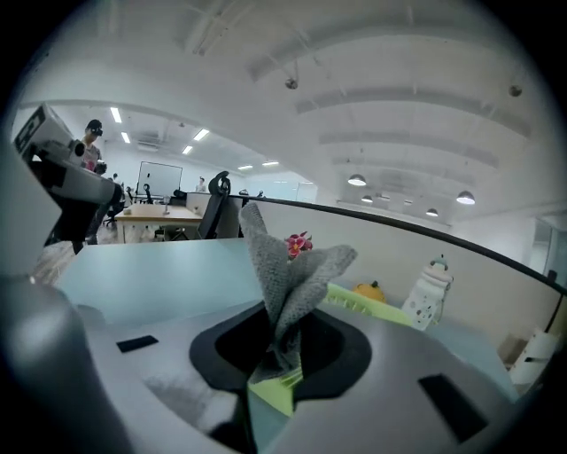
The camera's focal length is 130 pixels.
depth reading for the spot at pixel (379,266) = 1.3 ft
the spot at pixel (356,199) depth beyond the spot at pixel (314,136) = 6.0 ft
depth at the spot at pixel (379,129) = 8.0 ft
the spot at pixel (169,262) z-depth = 1.1 ft
